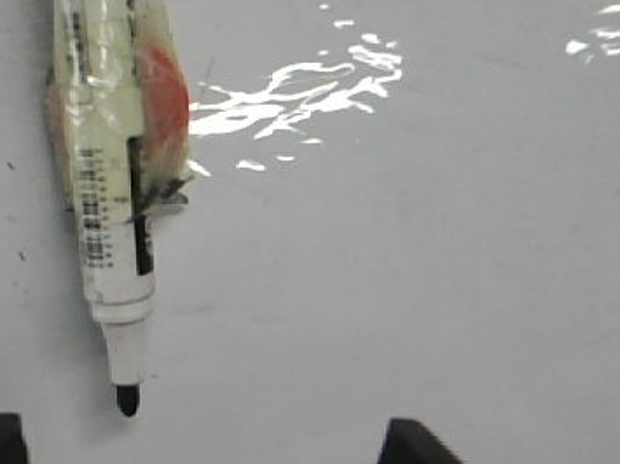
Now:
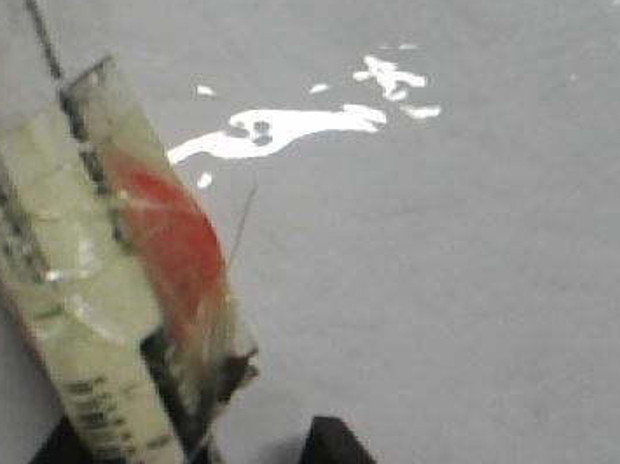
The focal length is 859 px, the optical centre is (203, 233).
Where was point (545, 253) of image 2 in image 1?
[404, 108]
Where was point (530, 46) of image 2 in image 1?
out of view
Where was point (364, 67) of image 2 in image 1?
out of view
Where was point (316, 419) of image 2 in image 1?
on the gripper
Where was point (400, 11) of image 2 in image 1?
out of view
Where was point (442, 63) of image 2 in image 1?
out of view
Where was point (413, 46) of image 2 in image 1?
out of view
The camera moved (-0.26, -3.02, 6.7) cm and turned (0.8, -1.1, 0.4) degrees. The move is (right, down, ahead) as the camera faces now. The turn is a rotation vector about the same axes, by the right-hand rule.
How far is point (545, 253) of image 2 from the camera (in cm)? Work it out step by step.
Same point in image 1: (404, 108)
Lens distortion: small
Corrected for the turn = (404, 108) rotated by (-0.8, 1.1, -0.4) degrees = (420, 118)
Shift in y = 118 - 253 = -135 px
Pixels from centre = 118 - 233 = -115 px
Depth = (focal length * move down - pixels from centre * move ahead) / shift = (859 * (-3.02) - (-115) * 6.7) / (-135) = (-2594.18 - (-770.5)) / (-135) = -1823.68 / (-135) = 13.5 cm
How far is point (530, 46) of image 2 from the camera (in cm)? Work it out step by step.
Same point in image 1: out of view, so can't triangulate
Depth ~ 13.0 cm
